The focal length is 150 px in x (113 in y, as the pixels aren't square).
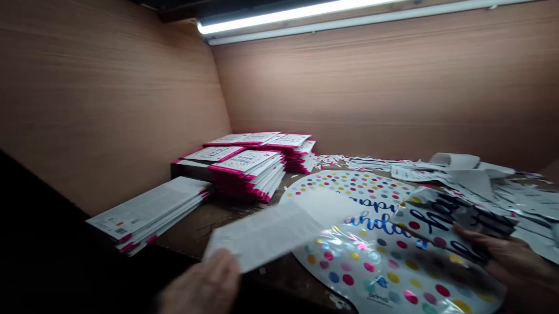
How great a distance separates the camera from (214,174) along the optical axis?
449 millimetres

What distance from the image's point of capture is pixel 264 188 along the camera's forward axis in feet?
1.426

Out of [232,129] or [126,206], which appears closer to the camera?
[126,206]

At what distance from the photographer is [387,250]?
29.2 centimetres

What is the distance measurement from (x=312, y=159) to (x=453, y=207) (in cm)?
45.5

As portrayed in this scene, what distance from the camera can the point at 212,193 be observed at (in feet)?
1.478

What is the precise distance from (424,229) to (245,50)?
33.32 inches

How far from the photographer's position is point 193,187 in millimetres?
452

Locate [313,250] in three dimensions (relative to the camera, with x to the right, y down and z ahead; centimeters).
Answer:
(6.7, 24.4, 30.0)

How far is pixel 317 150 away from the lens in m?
0.724

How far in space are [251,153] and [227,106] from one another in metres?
0.373

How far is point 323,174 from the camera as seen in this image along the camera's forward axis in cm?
56.3

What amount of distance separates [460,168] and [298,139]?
52.6cm

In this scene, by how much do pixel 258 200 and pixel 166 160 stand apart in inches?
14.27

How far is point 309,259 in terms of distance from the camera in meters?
0.284

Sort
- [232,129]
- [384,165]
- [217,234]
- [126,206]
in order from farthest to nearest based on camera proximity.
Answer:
[232,129], [384,165], [126,206], [217,234]

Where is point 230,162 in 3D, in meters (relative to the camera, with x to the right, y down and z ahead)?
(-0.145, 0.022, 0.459)

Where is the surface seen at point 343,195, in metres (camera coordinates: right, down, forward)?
(0.189, 0.150, 0.449)

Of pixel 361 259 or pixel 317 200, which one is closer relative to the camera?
pixel 361 259

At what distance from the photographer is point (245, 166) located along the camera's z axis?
42.2 cm

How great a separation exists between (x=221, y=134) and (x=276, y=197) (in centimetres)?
48.6

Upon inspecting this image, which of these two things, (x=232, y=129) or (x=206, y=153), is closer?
(x=206, y=153)

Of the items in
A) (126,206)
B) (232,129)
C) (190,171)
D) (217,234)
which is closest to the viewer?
(217,234)
